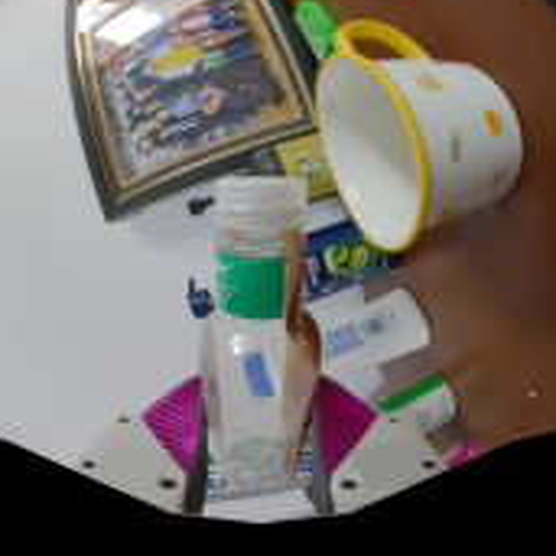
0.059 meters — is the white cup at pixel (x=417, y=138) closer than that to the camera?
no
How far is the surface at (x=414, y=92) from the surface at (x=278, y=102) in metres?
approx 0.278 meters
